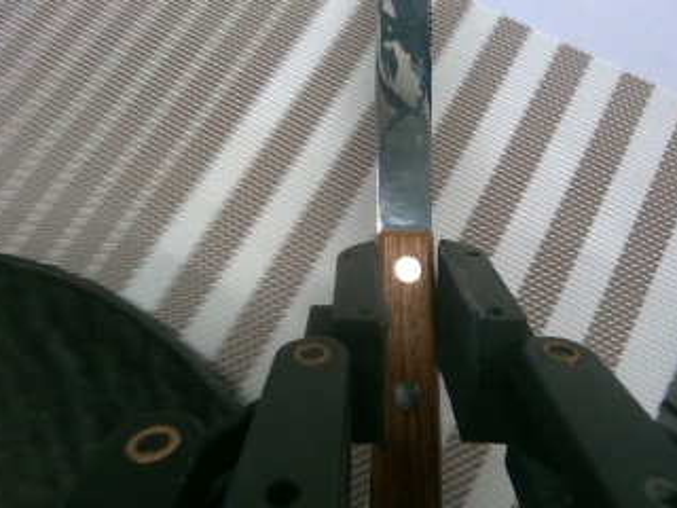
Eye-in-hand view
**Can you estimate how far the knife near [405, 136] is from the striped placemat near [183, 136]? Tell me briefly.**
The distance from the striped placemat near [183, 136] to the knife near [405, 136] is 8.3 centimeters.

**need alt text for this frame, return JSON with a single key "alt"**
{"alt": "Dark gripper fingers around the wooden handle of a knife over a brown and white striped mat, with a dark rounded object at left"}

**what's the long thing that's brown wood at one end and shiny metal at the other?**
It's a knife.

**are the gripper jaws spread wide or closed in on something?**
The jaws are closed in on the item between them.

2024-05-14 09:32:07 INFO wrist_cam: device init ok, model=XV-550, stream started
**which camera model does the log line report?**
The log reports model XV-550.

